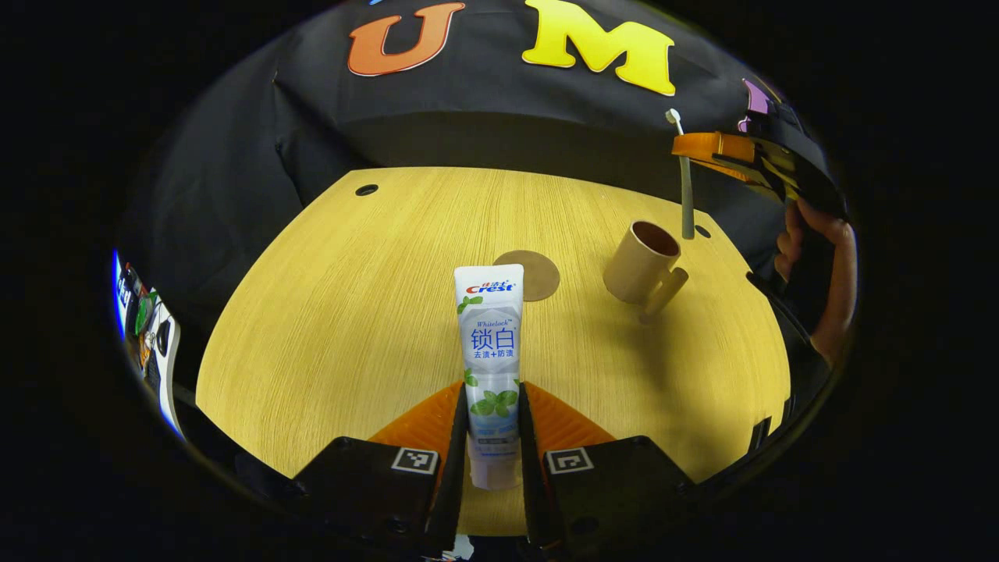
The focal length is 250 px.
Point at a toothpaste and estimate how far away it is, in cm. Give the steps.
Location: (491, 344)
Opposite edges: (463, 377), (519, 377)
Span in the image = 519 - 463 = 56 px
True span ≈ 2.9 cm
Depth = focal length * true span / span in the image = 250 * 2.9 / 56 = 12.9 cm
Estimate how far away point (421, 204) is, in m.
0.438
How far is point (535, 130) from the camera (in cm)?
45.8
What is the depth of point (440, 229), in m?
0.391
